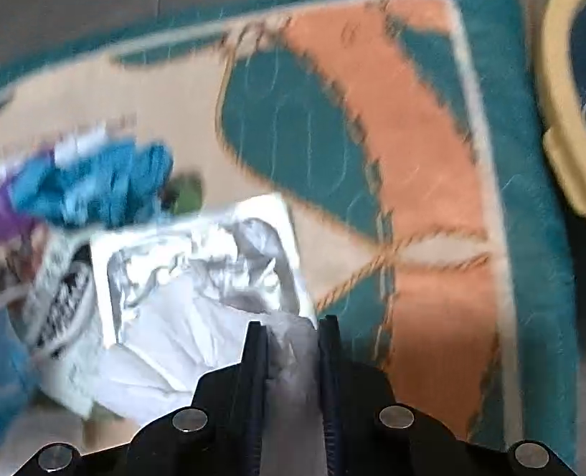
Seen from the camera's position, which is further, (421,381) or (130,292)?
(130,292)

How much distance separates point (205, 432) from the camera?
75 mm

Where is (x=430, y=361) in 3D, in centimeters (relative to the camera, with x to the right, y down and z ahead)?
(5.9, 5.3, 17.8)

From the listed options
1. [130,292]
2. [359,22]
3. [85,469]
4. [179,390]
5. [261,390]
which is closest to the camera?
[85,469]

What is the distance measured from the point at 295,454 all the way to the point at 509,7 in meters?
0.281

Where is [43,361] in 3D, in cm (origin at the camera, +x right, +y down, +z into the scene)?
(-12.7, 6.4, 19.4)

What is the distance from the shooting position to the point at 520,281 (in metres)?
0.177

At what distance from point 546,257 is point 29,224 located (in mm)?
300

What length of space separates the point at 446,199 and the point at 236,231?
3.93 inches

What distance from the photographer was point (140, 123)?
0.265 metres

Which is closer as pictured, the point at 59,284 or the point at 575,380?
the point at 575,380

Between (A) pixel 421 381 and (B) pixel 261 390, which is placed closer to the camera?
(B) pixel 261 390

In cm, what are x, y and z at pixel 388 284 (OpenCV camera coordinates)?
(4.3, 2.1, 19.5)

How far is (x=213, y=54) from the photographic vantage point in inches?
10.50

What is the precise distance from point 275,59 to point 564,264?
0.197 meters

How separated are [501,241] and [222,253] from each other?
12.7 cm

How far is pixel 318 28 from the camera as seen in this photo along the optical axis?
251 millimetres

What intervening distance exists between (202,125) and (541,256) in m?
0.197

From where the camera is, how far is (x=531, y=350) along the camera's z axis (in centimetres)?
16.6

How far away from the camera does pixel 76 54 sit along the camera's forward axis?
30.0 centimetres

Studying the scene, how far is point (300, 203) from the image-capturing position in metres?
0.220

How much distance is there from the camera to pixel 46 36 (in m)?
0.729

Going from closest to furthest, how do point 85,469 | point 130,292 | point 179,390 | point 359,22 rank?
point 85,469 < point 179,390 < point 130,292 < point 359,22
